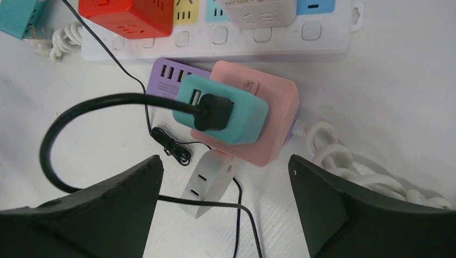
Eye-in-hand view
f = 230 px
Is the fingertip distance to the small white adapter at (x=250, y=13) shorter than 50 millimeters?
no
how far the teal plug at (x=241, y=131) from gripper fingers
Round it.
roughly 5 centimeters
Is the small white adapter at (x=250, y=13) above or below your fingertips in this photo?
above
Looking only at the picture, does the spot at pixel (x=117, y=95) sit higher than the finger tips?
yes
